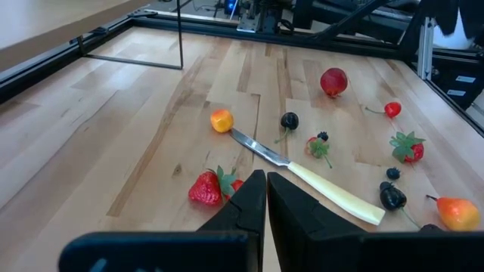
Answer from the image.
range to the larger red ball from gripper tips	370 mm.
